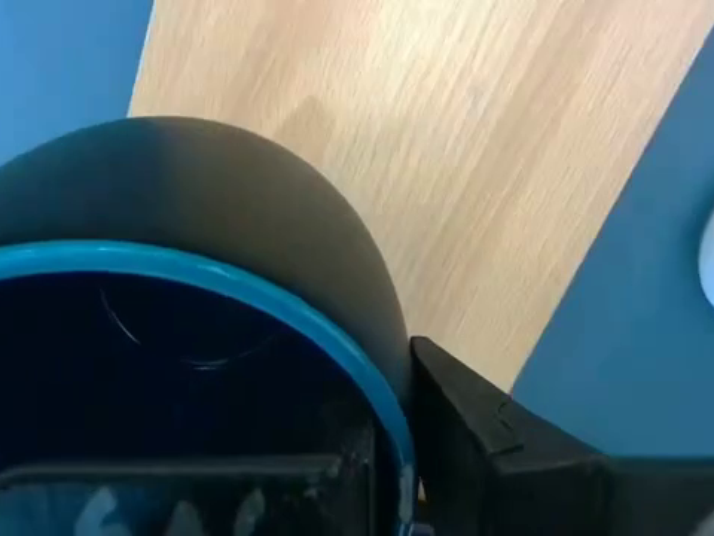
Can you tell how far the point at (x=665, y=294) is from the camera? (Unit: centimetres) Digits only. 27.9
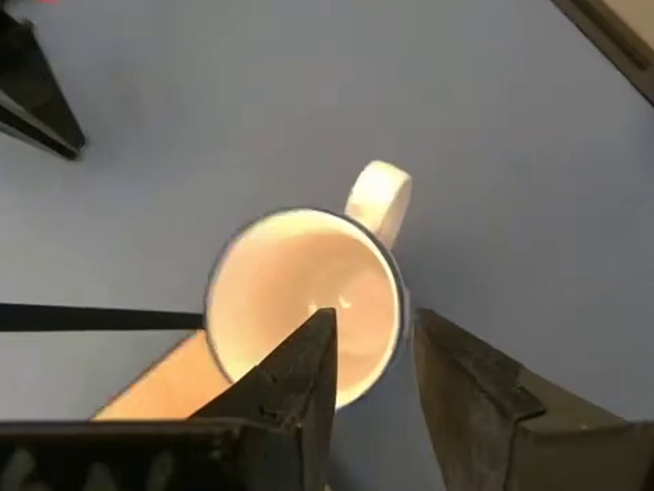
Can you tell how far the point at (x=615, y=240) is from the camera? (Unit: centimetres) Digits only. 24.1
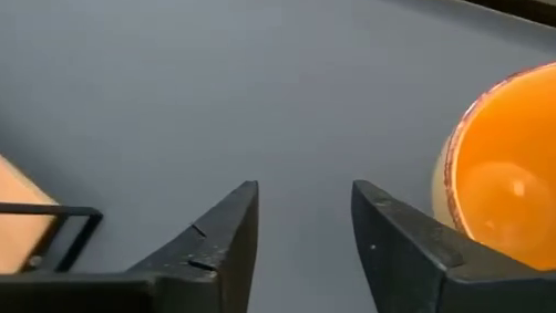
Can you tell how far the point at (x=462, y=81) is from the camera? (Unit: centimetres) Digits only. 24.8
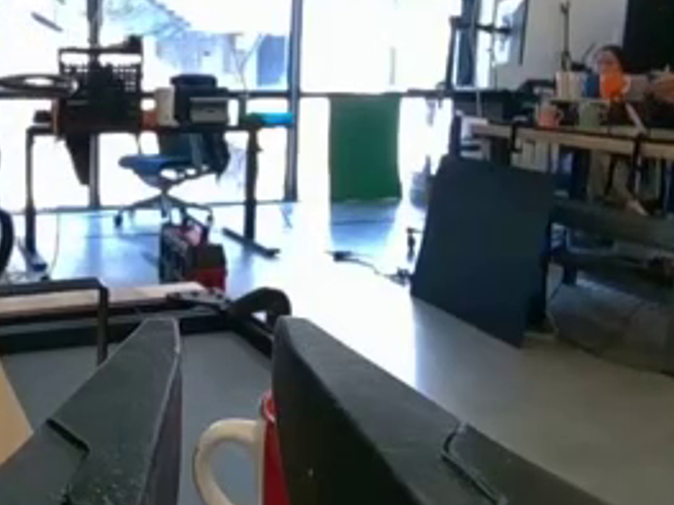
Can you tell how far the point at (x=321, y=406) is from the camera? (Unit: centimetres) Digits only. 8.8
